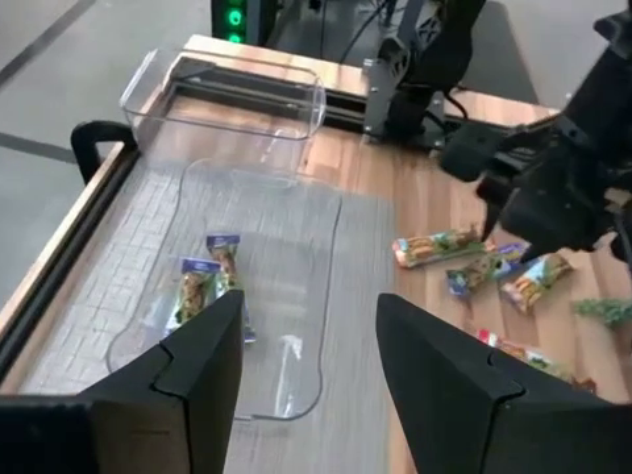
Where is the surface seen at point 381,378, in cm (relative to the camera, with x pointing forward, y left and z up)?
(45.4, -6.8, -14.9)

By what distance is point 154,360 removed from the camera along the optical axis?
6.7 centimetres

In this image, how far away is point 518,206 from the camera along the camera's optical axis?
338 mm

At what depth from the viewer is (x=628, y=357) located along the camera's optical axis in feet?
1.725

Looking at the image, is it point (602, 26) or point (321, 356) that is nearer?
point (602, 26)

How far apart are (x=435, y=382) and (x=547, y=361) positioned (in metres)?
0.479

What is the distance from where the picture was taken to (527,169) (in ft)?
1.170

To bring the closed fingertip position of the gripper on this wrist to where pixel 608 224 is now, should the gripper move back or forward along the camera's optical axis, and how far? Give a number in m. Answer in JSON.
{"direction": "forward", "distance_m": 0.247}

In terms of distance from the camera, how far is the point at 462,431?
0.231 ft

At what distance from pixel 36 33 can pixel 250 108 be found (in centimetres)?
220.7

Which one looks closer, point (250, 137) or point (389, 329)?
point (389, 329)

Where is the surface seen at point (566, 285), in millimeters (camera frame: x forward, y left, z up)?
(578, -324, -63)

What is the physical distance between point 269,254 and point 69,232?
238mm

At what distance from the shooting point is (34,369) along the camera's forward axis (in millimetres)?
393

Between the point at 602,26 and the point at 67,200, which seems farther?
the point at 67,200

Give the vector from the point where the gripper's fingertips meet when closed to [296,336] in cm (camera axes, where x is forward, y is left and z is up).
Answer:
(35.6, 2.2, -8.9)

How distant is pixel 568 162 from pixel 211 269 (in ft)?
1.130

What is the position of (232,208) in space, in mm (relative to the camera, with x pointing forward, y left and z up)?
(559, 112, 37)

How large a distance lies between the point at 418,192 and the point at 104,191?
43.3cm

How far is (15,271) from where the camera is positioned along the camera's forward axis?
4.336ft

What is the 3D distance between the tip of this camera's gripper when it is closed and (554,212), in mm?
280

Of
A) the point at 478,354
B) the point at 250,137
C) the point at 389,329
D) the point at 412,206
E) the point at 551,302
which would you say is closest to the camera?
the point at 478,354

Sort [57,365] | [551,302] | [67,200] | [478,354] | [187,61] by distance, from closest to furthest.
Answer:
[478,354]
[57,365]
[551,302]
[187,61]
[67,200]

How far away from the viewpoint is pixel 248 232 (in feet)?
1.770

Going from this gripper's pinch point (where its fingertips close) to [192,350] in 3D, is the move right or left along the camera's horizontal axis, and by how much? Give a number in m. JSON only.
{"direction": "left", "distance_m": 0.022}

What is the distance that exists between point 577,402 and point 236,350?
60mm

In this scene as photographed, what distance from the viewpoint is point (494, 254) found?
22.71 inches
